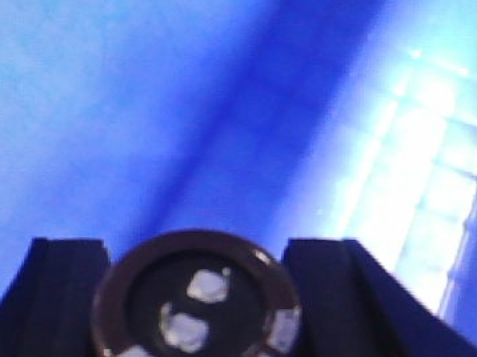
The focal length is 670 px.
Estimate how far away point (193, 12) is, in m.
0.314
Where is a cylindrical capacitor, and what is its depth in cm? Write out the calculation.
Position in the image: (196, 317)
Opposite edges: (93, 340), (296, 340)
Apparent span = 296 - 93 = 203 px
Real span ≈ 2.5 cm
Distance = focal length · real span / apparent span = 670 · 2.5 / 203 = 8.3 cm
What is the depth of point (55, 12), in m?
0.312
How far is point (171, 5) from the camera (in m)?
0.315
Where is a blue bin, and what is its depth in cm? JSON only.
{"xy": [41, 29], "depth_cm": 30.8}
